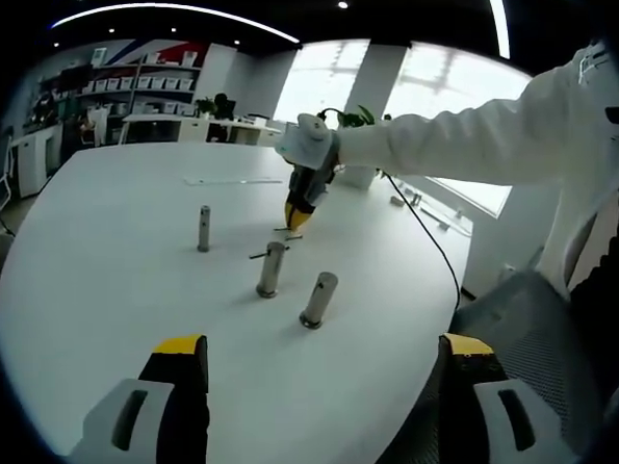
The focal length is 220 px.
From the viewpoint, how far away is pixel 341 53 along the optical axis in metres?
2.788

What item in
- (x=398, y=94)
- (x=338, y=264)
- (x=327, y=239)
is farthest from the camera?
(x=398, y=94)

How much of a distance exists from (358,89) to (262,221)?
3090 millimetres

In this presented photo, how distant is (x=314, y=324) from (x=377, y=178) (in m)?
1.392

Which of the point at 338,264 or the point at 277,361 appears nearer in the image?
the point at 277,361

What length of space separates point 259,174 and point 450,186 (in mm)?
2260

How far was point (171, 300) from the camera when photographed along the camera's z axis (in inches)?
7.59

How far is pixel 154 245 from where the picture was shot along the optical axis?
0.833 feet

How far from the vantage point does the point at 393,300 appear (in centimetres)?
30.7

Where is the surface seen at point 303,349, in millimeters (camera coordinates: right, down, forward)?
(-7, 116, 197)

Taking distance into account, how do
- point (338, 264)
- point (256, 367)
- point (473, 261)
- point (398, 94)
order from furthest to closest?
point (398, 94), point (473, 261), point (338, 264), point (256, 367)

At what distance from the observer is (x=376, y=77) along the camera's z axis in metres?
2.387

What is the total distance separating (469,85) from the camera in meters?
1.611

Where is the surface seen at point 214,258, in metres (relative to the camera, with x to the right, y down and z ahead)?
(-0.128, 0.035, 0.275)

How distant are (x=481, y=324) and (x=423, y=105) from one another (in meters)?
2.747

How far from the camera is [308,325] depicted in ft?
0.732

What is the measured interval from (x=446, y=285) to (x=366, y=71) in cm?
322.6

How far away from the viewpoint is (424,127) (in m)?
0.254

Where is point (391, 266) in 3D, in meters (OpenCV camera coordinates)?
(0.158, 0.067, 0.400)

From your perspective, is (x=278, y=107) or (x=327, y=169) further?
(x=278, y=107)

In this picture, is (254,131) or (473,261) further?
(254,131)

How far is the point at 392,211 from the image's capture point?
0.782 m

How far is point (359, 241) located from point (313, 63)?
13.831ft
